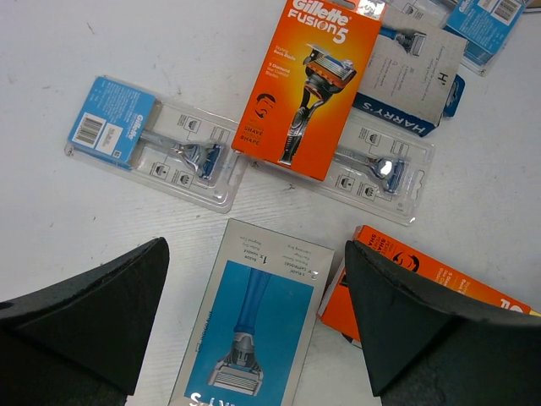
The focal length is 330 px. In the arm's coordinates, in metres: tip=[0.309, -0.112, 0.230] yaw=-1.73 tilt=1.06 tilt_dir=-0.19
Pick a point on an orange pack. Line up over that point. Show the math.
Orange pack: at (292, 124)
Going straight down, the gripper lands at: (255, 255)
Error right in the image ≈ 0.034 m
Error up in the image ≈ 0.128 m
Image right, in the arm's axes = (cos(yaw), sin(yaw)) = (cos(-1.73), sin(-1.73)) = (-0.159, -0.987)
Image up, in the arm's axes = (-sin(yaw), cos(yaw)) = (0.987, -0.159)
Move = error right × image right + error up × image up = 0.034 × (-0.159, -0.987) + 0.128 × (0.987, -0.159) = (0.121, -0.054) m
New position = tip + move = (0.309, -0.112) + (0.121, -0.054) = (0.430, -0.166) m
Length of the move = √(0.121² + (-0.054)²) = 0.133 m
Lined up already (within 0.02 m)? 0.133 ≥ 0.02, so no
